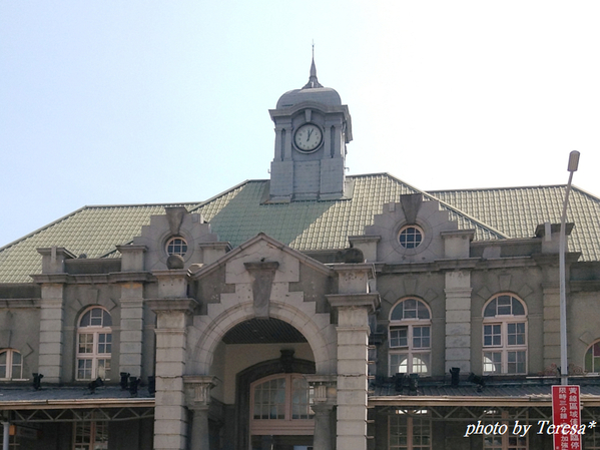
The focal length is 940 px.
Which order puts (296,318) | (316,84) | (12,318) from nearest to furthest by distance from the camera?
(296,318) → (12,318) → (316,84)

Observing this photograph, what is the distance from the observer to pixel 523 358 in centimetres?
2927

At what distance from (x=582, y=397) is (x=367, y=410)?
588cm

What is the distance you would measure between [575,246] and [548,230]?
1926 millimetres

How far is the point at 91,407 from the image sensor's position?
90.2 feet

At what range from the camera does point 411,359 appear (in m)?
29.8

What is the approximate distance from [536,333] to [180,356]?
1099 cm

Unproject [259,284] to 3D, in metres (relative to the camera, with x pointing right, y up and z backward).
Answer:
(-1.13, -1.67, -26.61)

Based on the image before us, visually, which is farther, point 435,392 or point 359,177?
point 359,177

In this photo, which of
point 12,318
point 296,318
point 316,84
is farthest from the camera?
point 316,84

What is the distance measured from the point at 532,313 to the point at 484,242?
267 cm

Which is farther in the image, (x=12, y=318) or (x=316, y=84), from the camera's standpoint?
(x=316, y=84)

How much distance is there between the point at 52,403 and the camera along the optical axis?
89.9 feet

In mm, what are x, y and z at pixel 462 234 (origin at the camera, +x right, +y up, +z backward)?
(5155, -286, -29987)

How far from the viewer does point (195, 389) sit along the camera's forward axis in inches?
1034

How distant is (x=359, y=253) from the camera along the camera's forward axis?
86.0 feet

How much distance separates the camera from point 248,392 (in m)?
31.0

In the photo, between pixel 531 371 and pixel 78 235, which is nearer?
pixel 531 371

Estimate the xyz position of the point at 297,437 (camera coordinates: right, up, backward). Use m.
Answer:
(-0.07, -6.93, -30.81)

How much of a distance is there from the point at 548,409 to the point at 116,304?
47.0 feet

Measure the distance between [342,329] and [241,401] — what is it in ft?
21.3

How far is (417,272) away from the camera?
99.1 ft

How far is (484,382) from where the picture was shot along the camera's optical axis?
28144 mm
